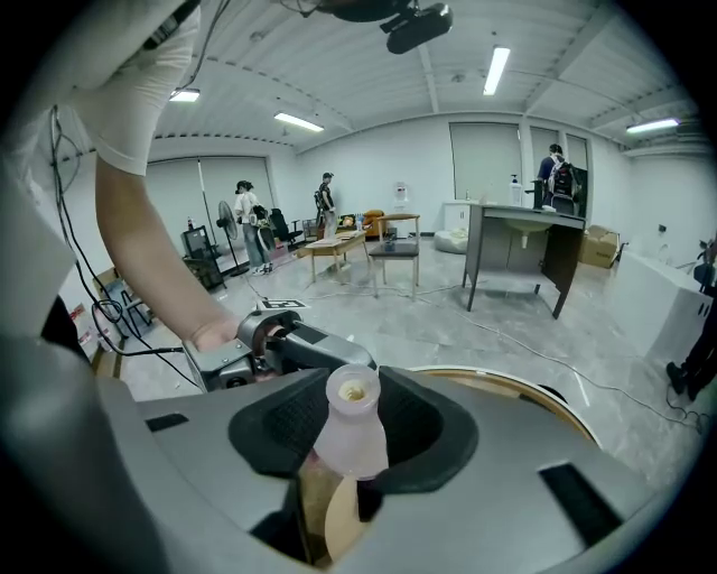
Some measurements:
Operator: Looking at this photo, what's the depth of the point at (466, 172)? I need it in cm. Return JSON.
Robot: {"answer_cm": 289.1}
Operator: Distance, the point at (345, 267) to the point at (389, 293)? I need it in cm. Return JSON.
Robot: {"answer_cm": 98.4}
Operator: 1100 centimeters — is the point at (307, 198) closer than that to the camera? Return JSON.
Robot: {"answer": true}
